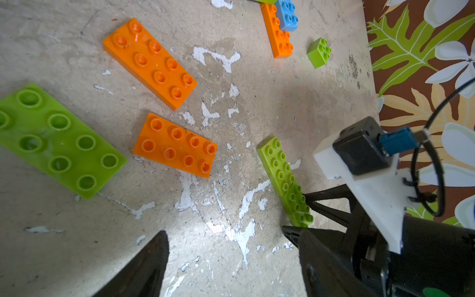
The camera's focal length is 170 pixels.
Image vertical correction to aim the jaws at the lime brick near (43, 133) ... up
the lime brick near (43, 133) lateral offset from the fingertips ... 11cm to the left
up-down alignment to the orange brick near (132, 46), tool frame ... 9cm up
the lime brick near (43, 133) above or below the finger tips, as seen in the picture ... above
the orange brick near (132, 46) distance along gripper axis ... 8cm
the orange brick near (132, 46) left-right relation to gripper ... left
